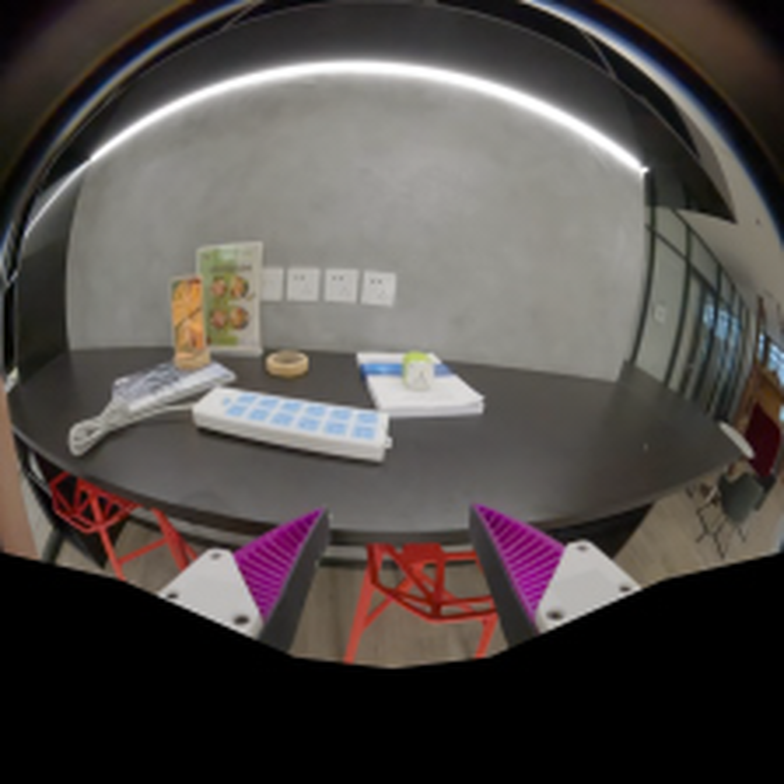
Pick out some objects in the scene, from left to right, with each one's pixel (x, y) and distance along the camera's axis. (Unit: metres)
1. orange sign card: [187, 292]; 0.561 m
2. green menu sign: [229, 274]; 0.685 m
3. white wall socket: [271, 278]; 0.746 m
4. white power strip: [285, 421]; 0.444 m
5. tape roll: [288, 362]; 0.739 m
6. white wall socket: [302, 285]; 0.764 m
7. white wall socket: [341, 285]; 0.773 m
8. white wall socket: [379, 288]; 0.786 m
9. white paper stack: [449, 397]; 0.613 m

